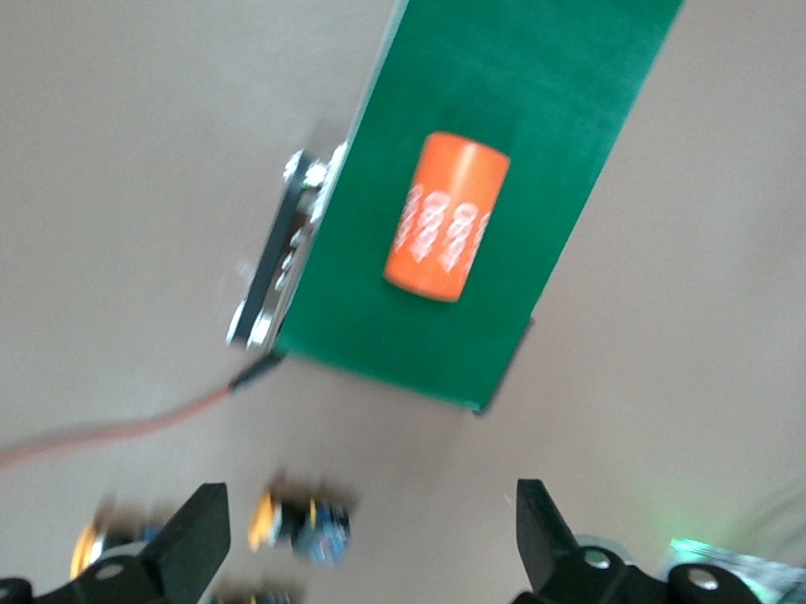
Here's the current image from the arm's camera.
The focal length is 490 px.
Measured side to side, is the orange cylinder larger than 8.3 centimetres?
=> No
I need the length of the orange cylinder.
=> 8.8 centimetres
